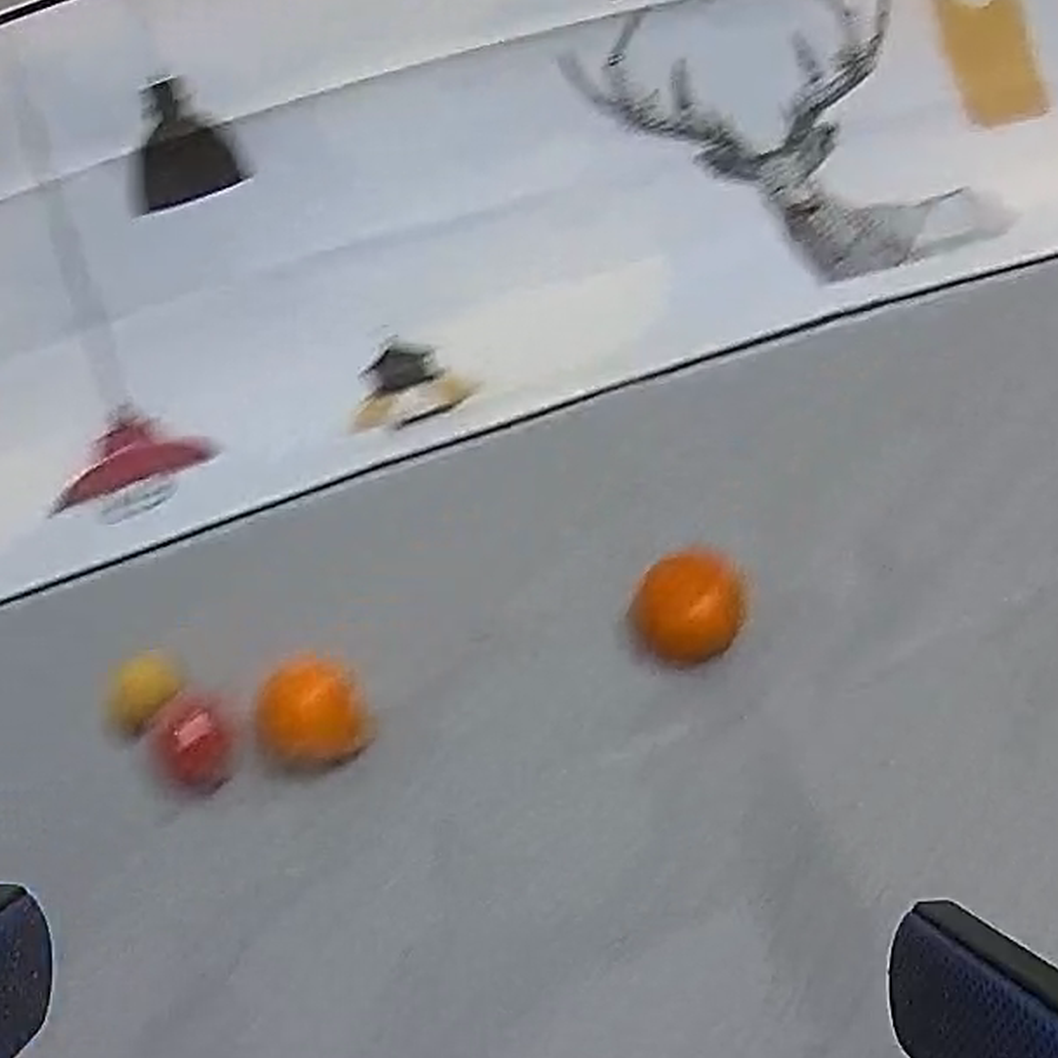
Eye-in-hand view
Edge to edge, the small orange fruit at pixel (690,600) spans 4 cm.
